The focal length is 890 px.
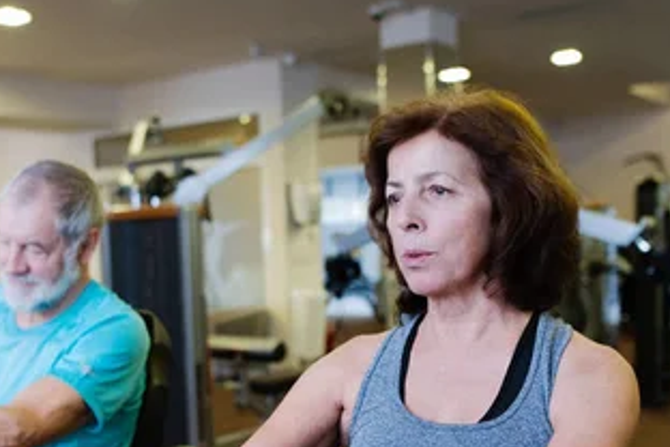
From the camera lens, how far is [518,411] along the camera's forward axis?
1114mm

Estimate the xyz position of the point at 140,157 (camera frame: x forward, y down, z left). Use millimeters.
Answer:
(6556, -477, 1428)

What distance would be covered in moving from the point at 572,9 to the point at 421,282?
507cm

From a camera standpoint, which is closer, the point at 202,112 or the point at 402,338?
the point at 402,338

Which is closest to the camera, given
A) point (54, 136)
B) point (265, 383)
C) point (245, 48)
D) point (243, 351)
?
point (265, 383)

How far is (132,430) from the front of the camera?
175cm

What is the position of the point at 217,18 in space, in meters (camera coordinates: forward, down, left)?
(5.78, -1.30, 0.75)

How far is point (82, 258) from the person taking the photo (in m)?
1.79

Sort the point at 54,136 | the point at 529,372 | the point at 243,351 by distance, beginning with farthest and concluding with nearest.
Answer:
the point at 54,136, the point at 243,351, the point at 529,372

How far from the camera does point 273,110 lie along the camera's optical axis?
7.13 meters

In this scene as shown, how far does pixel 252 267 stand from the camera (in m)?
7.69

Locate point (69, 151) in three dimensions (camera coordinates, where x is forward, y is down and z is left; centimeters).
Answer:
(864, -69, 258)

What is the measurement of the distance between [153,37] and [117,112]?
2154mm

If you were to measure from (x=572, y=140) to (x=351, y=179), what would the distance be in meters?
2.70

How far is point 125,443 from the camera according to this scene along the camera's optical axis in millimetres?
1732

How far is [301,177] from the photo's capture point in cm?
714

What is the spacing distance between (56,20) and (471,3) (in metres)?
2.57

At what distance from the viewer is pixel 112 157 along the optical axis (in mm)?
8452

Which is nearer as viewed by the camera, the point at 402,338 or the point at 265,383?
the point at 402,338

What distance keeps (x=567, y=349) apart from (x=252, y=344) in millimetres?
4727

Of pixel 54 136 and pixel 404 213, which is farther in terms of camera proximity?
pixel 54 136

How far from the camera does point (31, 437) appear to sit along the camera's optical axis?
149 centimetres
